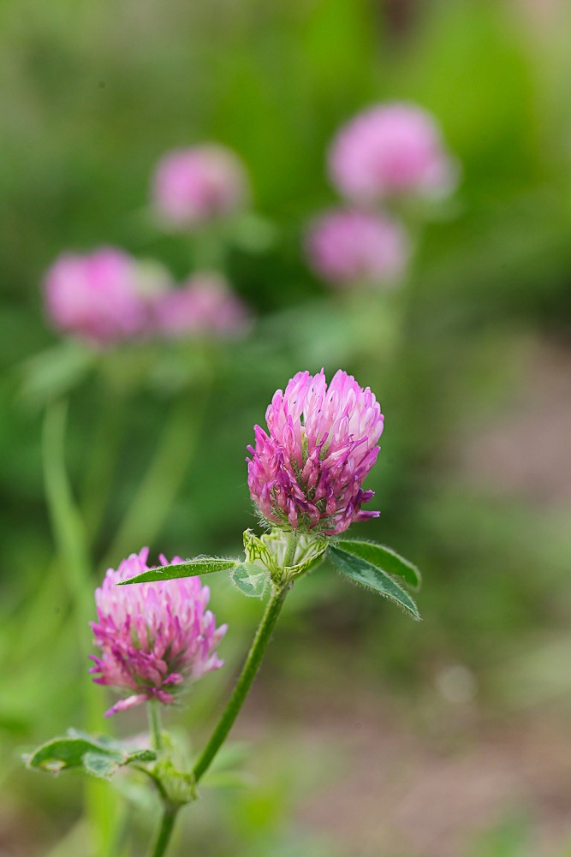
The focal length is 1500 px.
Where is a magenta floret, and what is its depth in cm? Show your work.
Pixel: (151, 633)
Opposite edges: (146, 548), (151, 699)
Apparent size = √((151 − 146)² + (699 − 548)²) = 151 px
Actual size ≈ 2.5 cm
Depth = focal length × actual size ÷ apparent size = 1500 × 2.5 ÷ 151 = 24.8 cm
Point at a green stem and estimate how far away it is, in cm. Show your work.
Pixel: (242, 681)
Opposite edges: (198, 781), (288, 586)
Apparent size = √((288 − 198)² + (781 − 586)²) = 215 px
Actual size ≈ 3.3 cm
Depth = focal length × actual size ÷ apparent size = 1500 × 3.3 ÷ 215 = 23.0 cm
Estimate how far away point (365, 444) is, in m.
0.229
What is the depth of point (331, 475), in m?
0.228
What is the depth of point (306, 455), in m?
0.232
